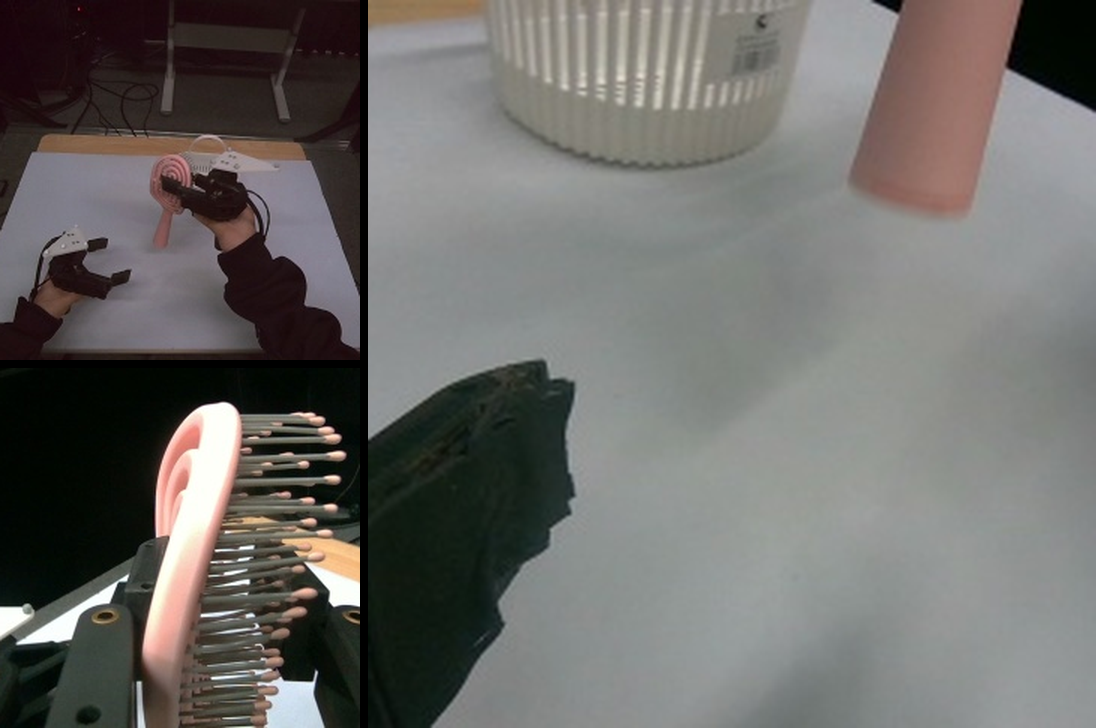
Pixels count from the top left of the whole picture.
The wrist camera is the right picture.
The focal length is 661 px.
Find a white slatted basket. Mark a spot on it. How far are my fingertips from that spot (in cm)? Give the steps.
Where the fingertips would meet: pixel (876, 408), depth ~ 11.4 cm
White slatted basket: pixel (649, 78), depth ~ 27.3 cm
Forward = object depth - fingertip depth = 27.3 - 11.4 = 15.9 cm
Right of the fingertips ~ -8.1 cm
Down from the fingertips ~ -12.7 cm
Total distance = sqrt(forward**2 + right**2 + down**2) = sqrt(15.9**2 + (-8.1)**2 + (-12.7)**2) = 21.9 cm
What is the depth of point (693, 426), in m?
0.211
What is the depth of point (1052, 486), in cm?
23.1
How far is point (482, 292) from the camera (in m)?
0.229
